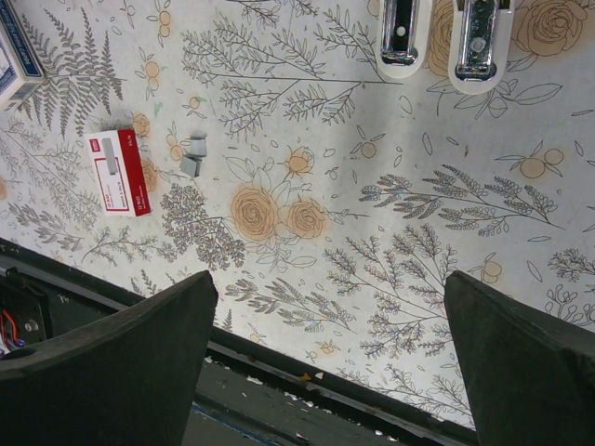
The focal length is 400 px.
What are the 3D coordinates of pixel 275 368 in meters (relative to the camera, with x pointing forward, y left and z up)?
(0.327, 0.017, -0.118)

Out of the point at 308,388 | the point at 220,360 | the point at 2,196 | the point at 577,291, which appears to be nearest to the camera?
the point at 577,291

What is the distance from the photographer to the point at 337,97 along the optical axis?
0.238 m

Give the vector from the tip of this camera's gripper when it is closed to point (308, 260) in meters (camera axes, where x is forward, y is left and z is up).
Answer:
(0.131, 0.004, -0.006)

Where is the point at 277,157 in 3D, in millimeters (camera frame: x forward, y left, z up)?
(270, 13, 43)

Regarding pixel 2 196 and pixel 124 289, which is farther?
pixel 2 196

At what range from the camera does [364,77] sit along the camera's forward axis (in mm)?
227

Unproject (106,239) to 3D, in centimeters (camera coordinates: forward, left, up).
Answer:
(38.1, 17.3, -1.5)

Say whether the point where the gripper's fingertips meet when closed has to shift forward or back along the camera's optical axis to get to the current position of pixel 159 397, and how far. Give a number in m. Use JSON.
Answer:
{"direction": "back", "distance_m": 0.046}

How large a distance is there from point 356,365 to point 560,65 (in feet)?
0.728

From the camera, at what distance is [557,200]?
19.6 centimetres

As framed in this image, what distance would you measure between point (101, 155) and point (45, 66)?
0.102m

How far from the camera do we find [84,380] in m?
0.074

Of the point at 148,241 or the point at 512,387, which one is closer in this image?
the point at 512,387

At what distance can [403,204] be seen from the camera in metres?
0.236

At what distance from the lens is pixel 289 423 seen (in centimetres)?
33.3

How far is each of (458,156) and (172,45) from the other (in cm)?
20.7

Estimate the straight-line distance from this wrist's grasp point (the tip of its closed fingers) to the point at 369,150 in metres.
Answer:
0.114

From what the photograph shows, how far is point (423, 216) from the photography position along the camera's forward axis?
232mm

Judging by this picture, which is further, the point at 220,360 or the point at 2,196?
the point at 2,196

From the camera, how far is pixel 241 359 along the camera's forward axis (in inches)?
13.48

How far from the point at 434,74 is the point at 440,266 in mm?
109

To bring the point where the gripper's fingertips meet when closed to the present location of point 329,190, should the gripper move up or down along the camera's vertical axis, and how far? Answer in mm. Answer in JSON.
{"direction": "up", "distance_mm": 41}

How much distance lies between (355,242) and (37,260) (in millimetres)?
375

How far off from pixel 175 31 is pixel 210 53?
3.3 cm

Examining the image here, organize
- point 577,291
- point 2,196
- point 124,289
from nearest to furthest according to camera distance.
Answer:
point 577,291, point 124,289, point 2,196

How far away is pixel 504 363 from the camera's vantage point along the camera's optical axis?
0.092m
